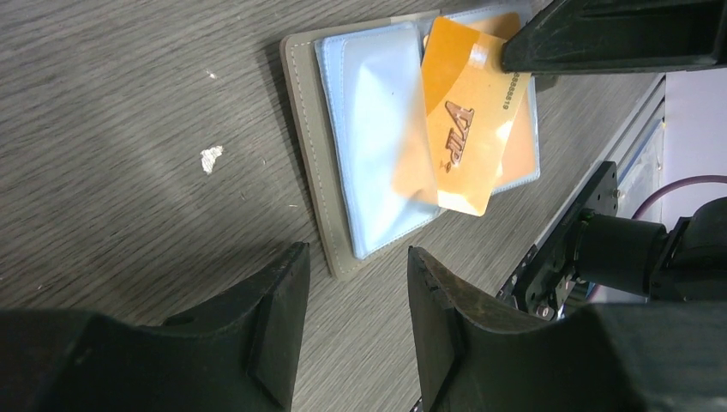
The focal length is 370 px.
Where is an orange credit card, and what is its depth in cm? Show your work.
Pixel: (473, 93)
Endpoints: (437, 197), (486, 34)
Size in pixels = √((486 - 437)² + (197 - 34)²) = 170 px
Real size ≈ 8.0 cm
Distance = focal length · real size / size in pixels = 370 · 8.0 / 170 = 17.4 cm
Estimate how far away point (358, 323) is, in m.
0.19
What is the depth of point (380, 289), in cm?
19.2
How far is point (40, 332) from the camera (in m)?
0.03
